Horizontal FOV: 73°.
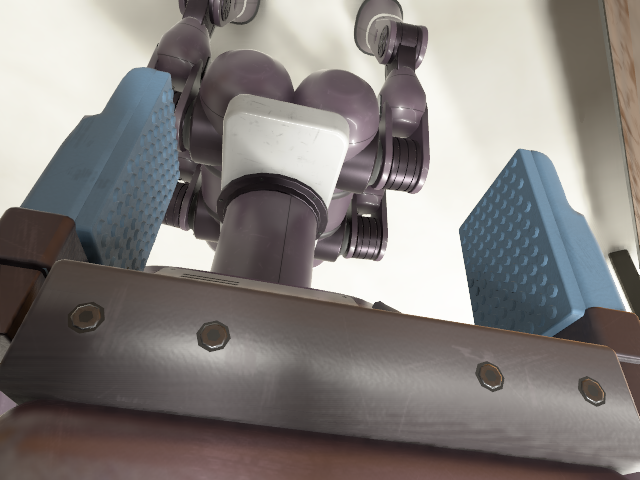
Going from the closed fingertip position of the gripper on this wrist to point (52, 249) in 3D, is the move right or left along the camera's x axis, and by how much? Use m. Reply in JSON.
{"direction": "left", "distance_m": 0.050}

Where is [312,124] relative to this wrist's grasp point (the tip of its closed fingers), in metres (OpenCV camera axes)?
(-0.016, -0.141, 0.483)

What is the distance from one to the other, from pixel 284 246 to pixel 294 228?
0.043m

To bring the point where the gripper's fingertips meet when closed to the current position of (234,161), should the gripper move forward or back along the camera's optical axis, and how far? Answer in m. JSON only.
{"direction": "forward", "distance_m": 0.541}

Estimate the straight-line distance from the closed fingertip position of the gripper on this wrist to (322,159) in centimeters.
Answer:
53.6

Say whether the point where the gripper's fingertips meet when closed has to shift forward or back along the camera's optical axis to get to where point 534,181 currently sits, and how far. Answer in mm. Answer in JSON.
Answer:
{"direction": "back", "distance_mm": 17}

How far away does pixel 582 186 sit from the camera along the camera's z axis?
4.795 ft

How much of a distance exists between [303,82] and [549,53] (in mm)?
784

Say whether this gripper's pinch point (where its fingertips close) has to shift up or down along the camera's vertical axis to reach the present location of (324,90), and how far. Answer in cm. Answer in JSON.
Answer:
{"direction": "up", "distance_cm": 20.6}

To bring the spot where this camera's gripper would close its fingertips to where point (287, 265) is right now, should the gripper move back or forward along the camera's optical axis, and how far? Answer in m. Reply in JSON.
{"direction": "forward", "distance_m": 0.487}

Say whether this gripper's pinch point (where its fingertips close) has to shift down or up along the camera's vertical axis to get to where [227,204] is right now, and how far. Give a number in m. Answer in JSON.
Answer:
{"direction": "up", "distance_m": 0.036}

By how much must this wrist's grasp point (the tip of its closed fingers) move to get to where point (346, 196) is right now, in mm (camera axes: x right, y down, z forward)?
(44, -58, 671)

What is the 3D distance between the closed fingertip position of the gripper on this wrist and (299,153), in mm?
532

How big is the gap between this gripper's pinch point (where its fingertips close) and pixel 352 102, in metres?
0.564

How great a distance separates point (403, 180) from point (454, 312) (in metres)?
1.615

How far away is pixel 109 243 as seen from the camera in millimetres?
85

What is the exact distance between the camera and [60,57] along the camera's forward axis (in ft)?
3.961

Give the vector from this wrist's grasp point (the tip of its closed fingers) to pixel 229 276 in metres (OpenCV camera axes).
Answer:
(-0.100, 0.062, 0.321)

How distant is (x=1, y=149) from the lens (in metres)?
1.501

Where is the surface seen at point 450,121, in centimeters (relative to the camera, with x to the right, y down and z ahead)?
(39.3, -35.6, 129.1)
